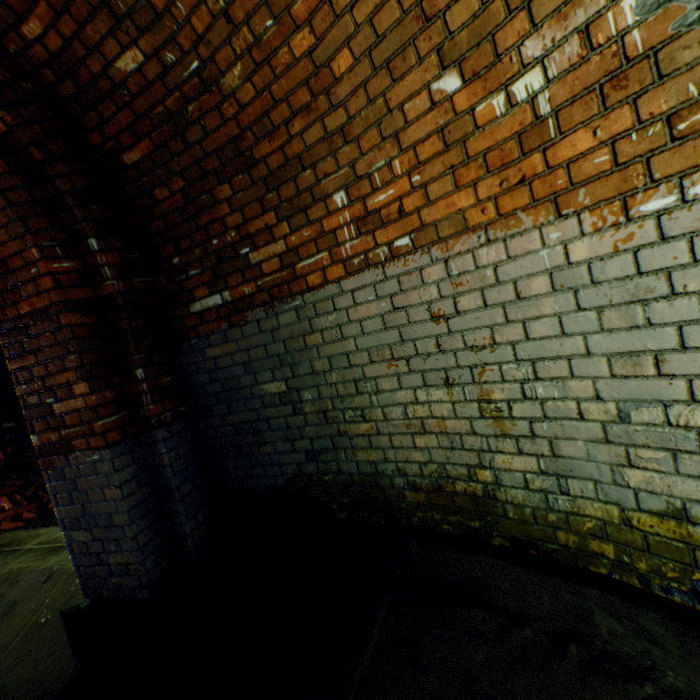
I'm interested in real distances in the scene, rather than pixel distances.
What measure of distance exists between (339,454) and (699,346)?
1945 millimetres

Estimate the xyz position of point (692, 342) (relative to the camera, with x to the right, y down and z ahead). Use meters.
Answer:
(1.13, -0.02, 1.15)

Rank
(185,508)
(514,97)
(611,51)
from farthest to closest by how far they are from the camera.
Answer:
(185,508) → (514,97) → (611,51)

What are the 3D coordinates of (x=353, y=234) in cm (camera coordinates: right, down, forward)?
(2, -67, 202)

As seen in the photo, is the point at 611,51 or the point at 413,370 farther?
the point at 413,370

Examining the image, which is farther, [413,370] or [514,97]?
[413,370]

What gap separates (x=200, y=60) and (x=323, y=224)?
114 centimetres

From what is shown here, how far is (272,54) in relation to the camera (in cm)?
184

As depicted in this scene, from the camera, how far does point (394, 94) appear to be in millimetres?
1643

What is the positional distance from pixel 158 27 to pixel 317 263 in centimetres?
153

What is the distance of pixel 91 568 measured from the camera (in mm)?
2551

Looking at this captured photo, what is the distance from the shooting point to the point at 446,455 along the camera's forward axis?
201 cm

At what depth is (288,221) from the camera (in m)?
2.23

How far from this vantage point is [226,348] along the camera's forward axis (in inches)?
107

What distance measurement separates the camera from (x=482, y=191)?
153cm

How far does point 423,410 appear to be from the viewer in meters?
2.04

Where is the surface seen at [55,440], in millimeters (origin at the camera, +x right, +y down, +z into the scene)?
(-2081, 637, 2471)

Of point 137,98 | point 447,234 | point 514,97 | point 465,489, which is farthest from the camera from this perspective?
point 137,98

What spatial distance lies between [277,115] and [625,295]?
196 cm

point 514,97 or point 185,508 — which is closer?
point 514,97

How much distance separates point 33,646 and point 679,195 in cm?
485

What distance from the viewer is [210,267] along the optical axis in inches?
103

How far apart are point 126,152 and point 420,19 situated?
2.11 m
